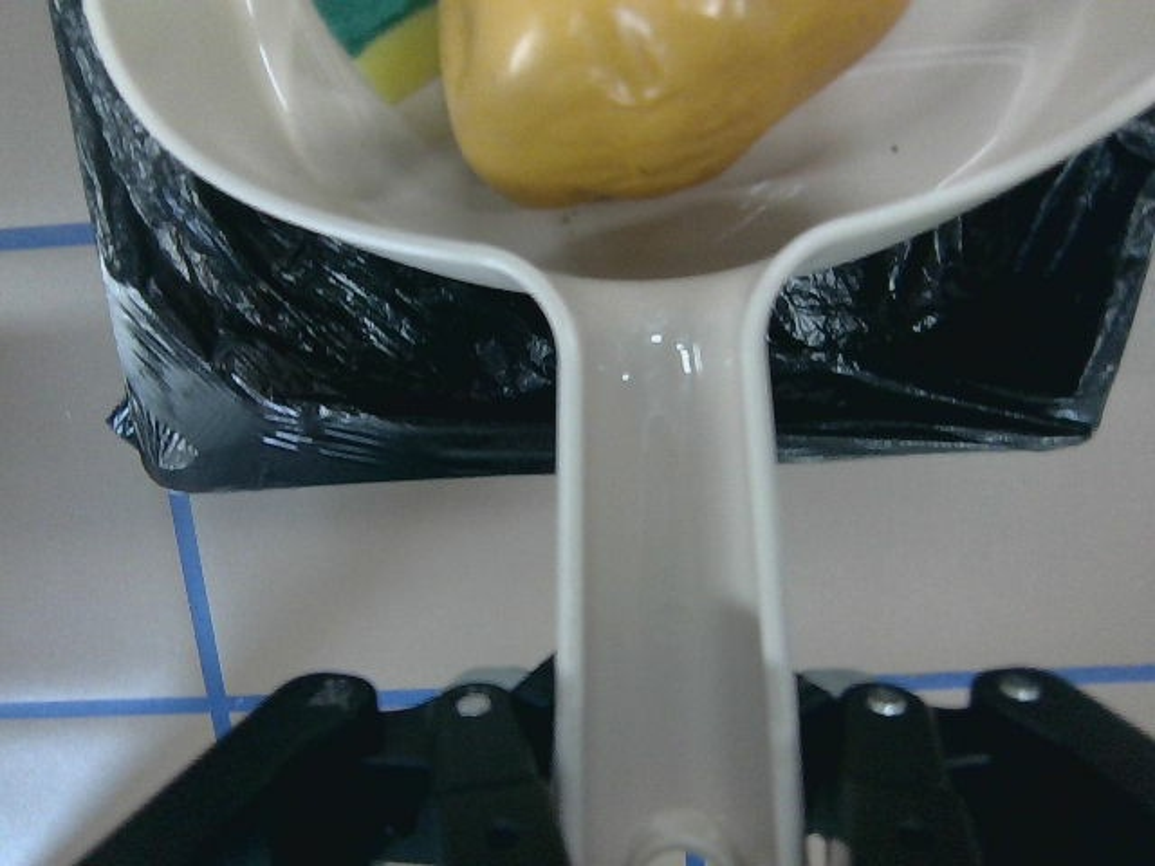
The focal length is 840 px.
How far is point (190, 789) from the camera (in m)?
0.090
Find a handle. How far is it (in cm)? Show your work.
Position in the image: (675, 681)
Endpoints: (561, 576), (777, 567)
Apparent span = sqrt((777 - 561)^2 + (576 - 567)^2) = 216 px
Real span: about 3.3 cm
Distance = focal length * real span / apparent span = 840 * 3.3 / 216 = 12.8 cm
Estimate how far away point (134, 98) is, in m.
0.153
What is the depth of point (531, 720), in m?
0.113
